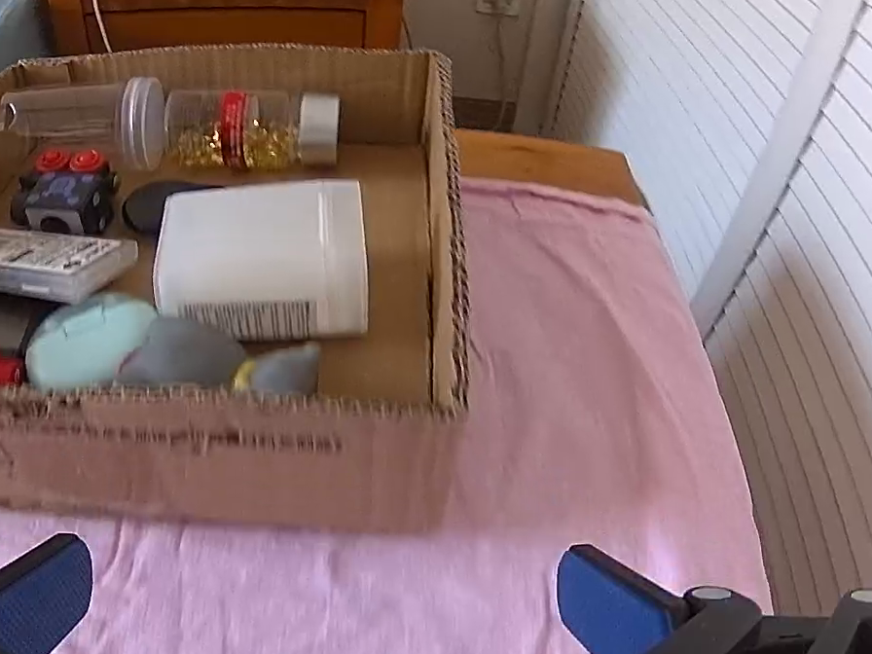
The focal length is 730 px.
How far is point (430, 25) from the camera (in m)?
1.227
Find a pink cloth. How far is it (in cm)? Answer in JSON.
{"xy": [597, 432], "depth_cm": 29.7}
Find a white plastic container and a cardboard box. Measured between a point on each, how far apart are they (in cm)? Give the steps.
White plastic container: pixel (256, 261), depth ≈ 27.5 cm
Cardboard box: pixel (353, 458), depth ≈ 22.2 cm
Offset across the image ≈ 7.8 cm
Depth offset = 27.5 − 22.2 = 5.3 cm
Distance = √(offset across the image² + depth offset²) = √(7.8² + 5.3²) = 9.4 cm
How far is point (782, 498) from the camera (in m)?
0.503
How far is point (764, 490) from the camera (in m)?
0.532
